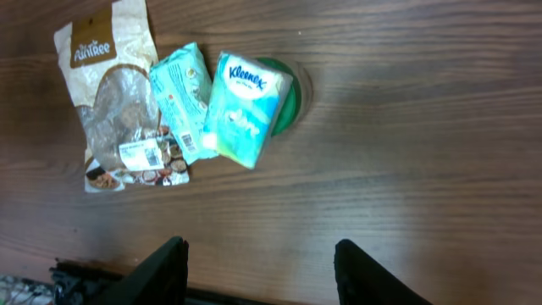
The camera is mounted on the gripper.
Test: the Kleenex tissue packet seen at (251, 85) width greater than 2 centimeters? (yes/no)
Yes.
The Kleenex tissue packet seen at (251, 85) — real length, in cm? No need to be exact. Just the number.
7
What's the depth of the Kleenex tissue packet seen at (251, 85) in this frame, in cm? No need to be exact. Just the number.
19
